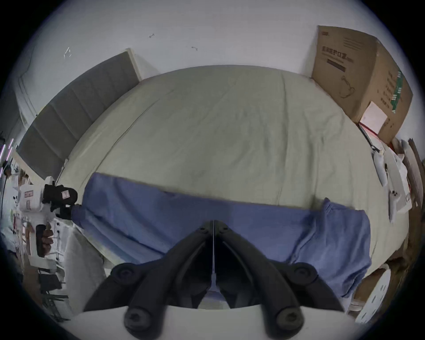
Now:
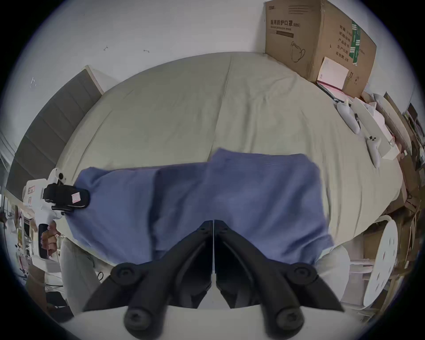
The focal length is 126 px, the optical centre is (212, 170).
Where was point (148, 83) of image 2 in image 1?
[197, 84]
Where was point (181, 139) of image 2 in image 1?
[250, 168]
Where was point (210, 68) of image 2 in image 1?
[265, 86]
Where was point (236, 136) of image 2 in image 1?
[302, 178]
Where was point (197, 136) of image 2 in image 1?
[267, 169]
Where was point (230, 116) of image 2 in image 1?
[296, 152]
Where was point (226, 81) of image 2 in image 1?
[285, 107]
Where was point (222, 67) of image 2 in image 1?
[277, 88]
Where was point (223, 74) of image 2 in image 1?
[280, 98]
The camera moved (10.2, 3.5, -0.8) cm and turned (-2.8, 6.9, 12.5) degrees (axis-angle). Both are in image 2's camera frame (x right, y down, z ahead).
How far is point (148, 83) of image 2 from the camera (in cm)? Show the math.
Match in image 1: (197, 84)
Lens distortion: too large to triangulate
Depth ≈ 47.9 cm
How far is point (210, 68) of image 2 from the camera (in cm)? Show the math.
Match in image 1: (265, 86)
Lens distortion: too large to triangulate
Depth ≈ 44.8 cm
